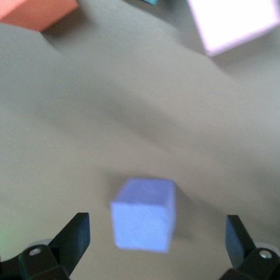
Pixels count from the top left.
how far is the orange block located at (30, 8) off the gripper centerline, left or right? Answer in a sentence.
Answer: I need to move sideways to line up with the orange block located at (30, 8), and the move is 12.6 centimetres to the left.
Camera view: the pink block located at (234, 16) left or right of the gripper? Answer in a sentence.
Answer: Relative to my fingers, the pink block located at (234, 16) is on my right.
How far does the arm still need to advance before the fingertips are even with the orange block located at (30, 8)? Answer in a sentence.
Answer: Projected onto the approach axis, the distance from the fingertips to the orange block located at (30, 8) comes to 7.3 centimetres.
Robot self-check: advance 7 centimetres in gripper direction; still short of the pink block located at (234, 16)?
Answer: Nope.
